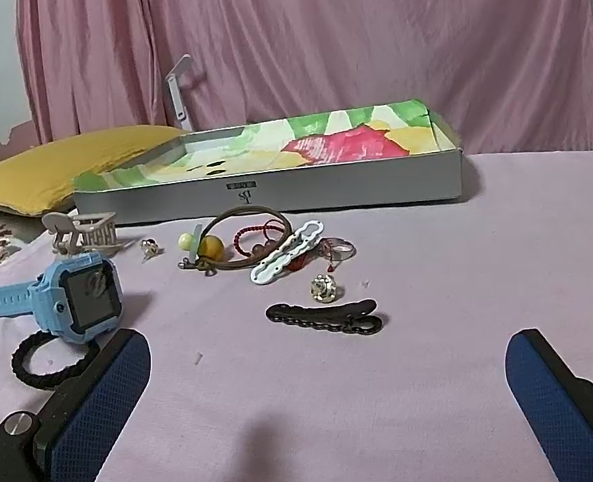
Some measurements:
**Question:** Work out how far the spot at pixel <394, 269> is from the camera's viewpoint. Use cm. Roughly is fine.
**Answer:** approx. 23 cm

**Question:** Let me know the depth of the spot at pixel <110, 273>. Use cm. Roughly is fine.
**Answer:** approx. 21 cm

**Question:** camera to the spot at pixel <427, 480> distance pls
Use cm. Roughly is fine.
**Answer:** approx. 11 cm

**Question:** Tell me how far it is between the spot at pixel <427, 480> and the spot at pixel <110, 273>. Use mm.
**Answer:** approx. 180 mm

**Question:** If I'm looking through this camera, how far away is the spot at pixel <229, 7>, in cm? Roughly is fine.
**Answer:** approx. 132 cm

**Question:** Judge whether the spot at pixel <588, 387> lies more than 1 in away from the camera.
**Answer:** yes

